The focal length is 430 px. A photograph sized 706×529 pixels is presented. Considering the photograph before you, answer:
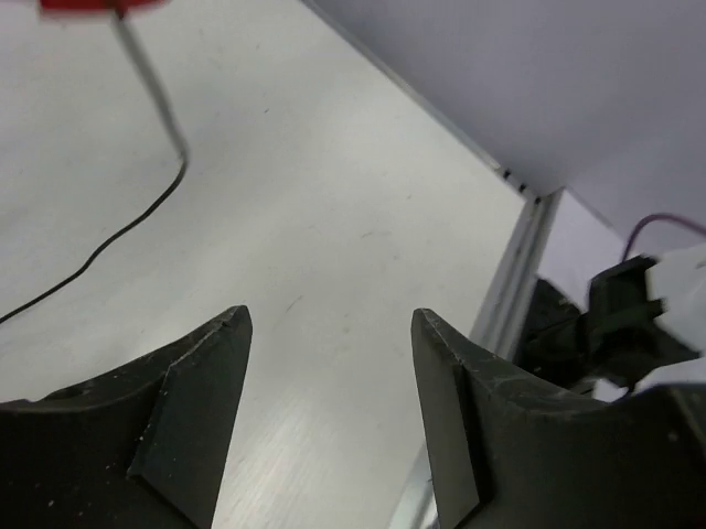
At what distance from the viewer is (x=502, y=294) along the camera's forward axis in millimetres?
487

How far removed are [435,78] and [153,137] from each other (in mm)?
396

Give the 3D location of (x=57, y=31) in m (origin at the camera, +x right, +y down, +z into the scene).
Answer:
(-0.246, -0.204, 0.367)

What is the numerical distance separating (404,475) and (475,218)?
30.7cm

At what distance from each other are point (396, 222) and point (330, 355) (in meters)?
0.170

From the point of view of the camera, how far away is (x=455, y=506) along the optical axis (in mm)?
94

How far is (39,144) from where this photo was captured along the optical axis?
32.0 cm

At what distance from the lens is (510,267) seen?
51.4 centimetres

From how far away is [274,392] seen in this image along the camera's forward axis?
32.3cm

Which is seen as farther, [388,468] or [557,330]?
[557,330]

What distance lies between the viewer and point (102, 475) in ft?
0.207

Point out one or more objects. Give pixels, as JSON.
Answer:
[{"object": "thin black cable", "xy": [131, 225]}]

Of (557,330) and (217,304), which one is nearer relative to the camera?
(217,304)

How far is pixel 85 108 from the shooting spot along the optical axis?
0.349m

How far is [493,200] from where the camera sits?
21.78 inches

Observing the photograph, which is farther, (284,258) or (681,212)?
(681,212)

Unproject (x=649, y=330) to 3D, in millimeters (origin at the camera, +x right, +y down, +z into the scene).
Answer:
(232, 47, 326)

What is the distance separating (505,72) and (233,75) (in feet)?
1.120
